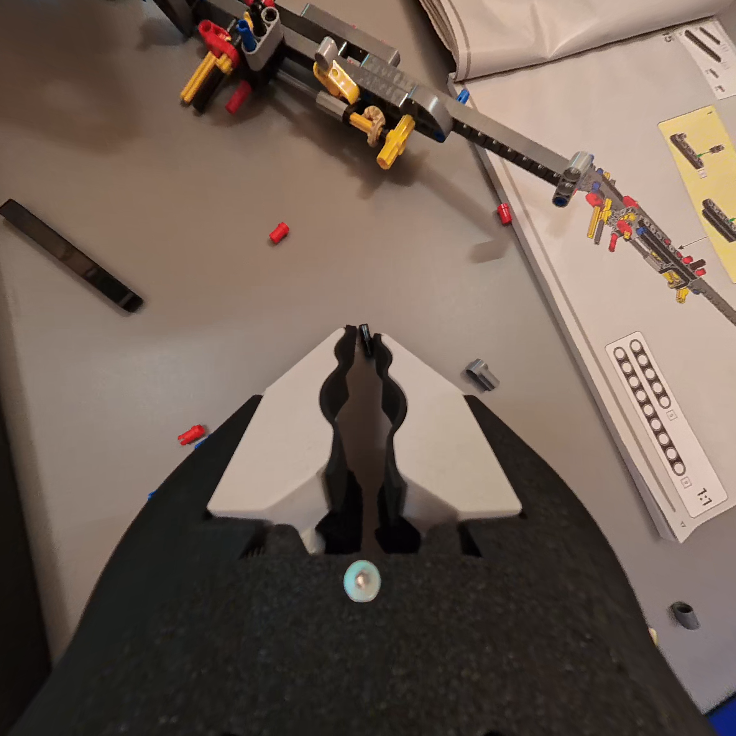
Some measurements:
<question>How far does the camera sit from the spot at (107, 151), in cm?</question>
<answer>15 centimetres</answer>
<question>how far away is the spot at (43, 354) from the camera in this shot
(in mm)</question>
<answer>136 millimetres</answer>
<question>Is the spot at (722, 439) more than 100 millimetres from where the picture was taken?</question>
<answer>Yes</answer>
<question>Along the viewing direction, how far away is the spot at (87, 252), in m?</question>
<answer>0.14 metres</answer>
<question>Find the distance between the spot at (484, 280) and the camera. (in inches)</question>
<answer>6 inches</answer>
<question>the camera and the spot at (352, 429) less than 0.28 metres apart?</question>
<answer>Yes</answer>
